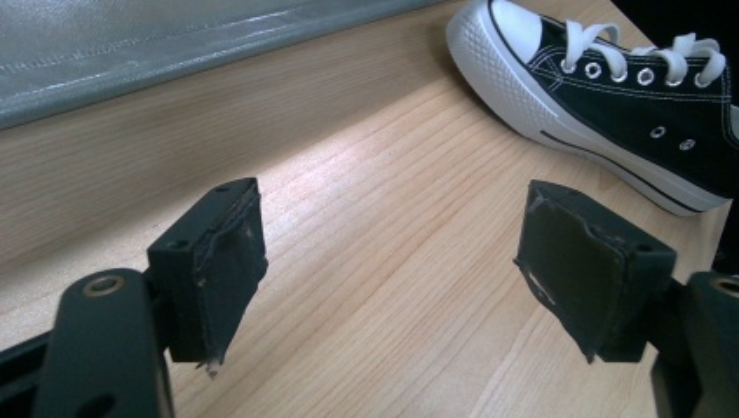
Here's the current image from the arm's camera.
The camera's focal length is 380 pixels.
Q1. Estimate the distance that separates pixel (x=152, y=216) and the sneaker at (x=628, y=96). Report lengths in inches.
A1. Roughly 10.7 inches.

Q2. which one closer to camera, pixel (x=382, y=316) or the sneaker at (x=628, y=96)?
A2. Pixel (x=382, y=316).

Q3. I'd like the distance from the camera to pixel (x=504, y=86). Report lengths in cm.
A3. Roughly 23.6 centimeters.

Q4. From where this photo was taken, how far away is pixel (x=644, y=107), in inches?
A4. Roughly 9.3 inches.

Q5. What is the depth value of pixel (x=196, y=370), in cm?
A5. Roughly 13.3 centimeters.

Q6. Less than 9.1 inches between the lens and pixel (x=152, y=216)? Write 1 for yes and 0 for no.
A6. 1

